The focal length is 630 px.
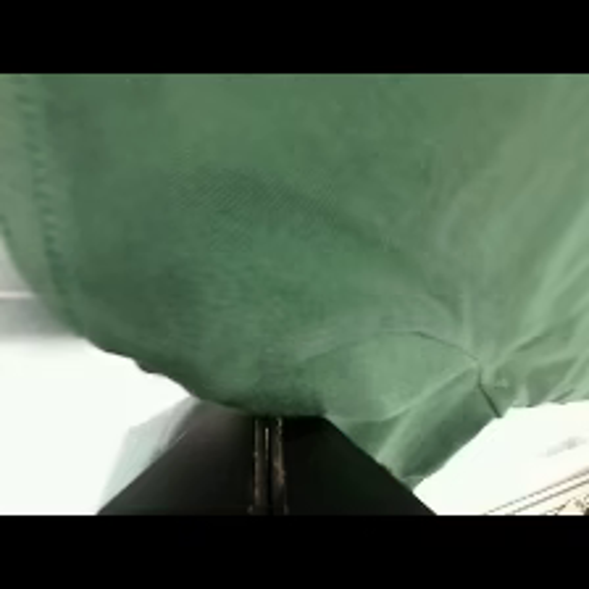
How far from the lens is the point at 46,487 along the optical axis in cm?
17.5

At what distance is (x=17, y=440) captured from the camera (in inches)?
6.19

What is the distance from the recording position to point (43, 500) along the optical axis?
0.583 ft

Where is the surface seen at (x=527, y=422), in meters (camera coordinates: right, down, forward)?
(0.148, 0.069, 0.370)

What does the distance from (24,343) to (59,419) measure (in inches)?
1.17

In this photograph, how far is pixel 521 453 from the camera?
40.6 cm

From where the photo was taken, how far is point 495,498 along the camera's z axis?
1.457 feet

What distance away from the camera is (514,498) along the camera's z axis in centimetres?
47.0

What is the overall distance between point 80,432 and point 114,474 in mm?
26

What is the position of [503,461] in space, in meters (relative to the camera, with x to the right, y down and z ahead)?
(0.143, 0.098, 0.396)

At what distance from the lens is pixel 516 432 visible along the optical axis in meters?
0.372

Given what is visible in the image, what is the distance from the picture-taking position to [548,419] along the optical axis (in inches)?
15.23

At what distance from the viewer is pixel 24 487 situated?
0.170m

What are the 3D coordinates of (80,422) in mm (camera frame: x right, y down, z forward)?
(-51, 31, 165)
